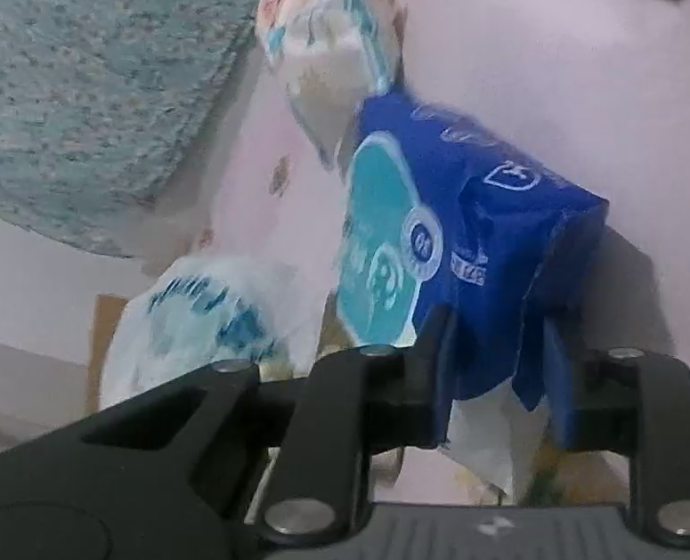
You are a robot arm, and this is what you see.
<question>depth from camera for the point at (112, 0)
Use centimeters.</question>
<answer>Depth: 177.9 centimeters.</answer>
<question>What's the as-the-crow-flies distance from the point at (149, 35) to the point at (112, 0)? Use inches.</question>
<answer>Estimated: 6.2 inches.</answer>
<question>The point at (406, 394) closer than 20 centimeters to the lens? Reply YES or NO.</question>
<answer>YES</answer>
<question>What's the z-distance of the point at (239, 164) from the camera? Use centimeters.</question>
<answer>I'd say 72.7 centimeters.</answer>
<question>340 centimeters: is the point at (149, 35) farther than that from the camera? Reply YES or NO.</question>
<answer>NO</answer>
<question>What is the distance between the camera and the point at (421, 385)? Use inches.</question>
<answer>3.8 inches or so.</answer>
